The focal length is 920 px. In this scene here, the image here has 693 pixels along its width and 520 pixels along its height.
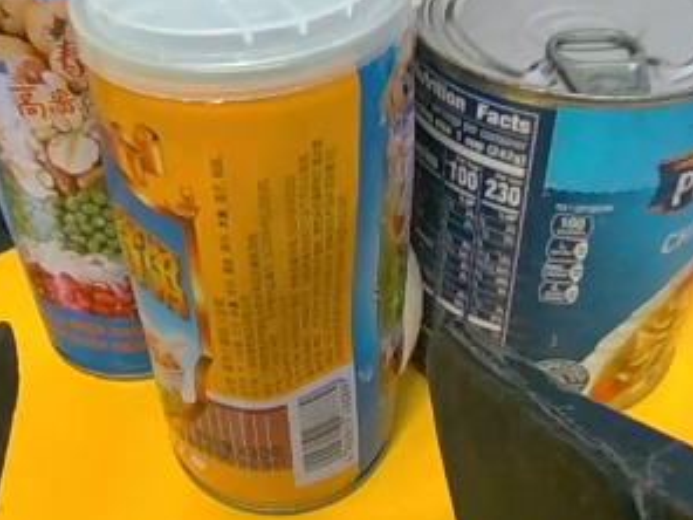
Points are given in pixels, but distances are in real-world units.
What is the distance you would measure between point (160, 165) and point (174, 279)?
0.103 ft

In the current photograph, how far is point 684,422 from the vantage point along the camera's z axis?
0.270 metres

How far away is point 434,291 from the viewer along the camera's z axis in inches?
10.09

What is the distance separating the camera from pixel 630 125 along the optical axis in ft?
0.654

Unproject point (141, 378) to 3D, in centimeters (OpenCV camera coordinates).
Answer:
(-6.3, 3.6, 27.8)

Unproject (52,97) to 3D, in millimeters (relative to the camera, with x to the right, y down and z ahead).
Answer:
(-68, -38, 205)

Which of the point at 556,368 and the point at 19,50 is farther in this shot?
the point at 556,368

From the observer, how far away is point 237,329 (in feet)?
0.634

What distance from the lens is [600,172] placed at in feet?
0.682

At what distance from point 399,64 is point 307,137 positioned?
0.078 ft

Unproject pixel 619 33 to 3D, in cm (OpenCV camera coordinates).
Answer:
(6.3, -5.3, 22.0)

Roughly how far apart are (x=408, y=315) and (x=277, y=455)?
0.163ft

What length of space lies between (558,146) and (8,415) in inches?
5.02

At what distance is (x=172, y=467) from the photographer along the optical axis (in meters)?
0.257

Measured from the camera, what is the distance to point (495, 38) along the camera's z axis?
22.0 centimetres

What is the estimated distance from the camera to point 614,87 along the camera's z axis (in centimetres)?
20.3

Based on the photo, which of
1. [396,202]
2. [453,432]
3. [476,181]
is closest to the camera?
[453,432]

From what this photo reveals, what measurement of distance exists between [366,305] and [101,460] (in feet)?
0.330

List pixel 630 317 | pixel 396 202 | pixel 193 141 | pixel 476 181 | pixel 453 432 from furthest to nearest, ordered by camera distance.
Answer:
pixel 630 317, pixel 476 181, pixel 396 202, pixel 193 141, pixel 453 432

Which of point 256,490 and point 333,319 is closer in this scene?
point 333,319

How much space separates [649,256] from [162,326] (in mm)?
116

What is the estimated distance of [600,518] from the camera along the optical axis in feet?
0.286
